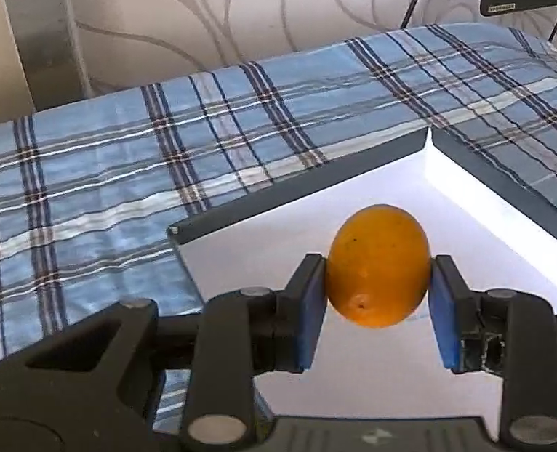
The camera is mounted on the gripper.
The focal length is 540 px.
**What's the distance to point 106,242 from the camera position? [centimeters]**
32.8 cm.

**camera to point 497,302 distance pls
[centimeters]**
10.5 cm.

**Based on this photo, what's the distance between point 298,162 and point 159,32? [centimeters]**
26.9 cm.

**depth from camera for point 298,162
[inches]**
14.7 in.

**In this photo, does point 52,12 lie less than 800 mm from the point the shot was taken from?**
Yes.

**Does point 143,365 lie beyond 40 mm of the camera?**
Yes.

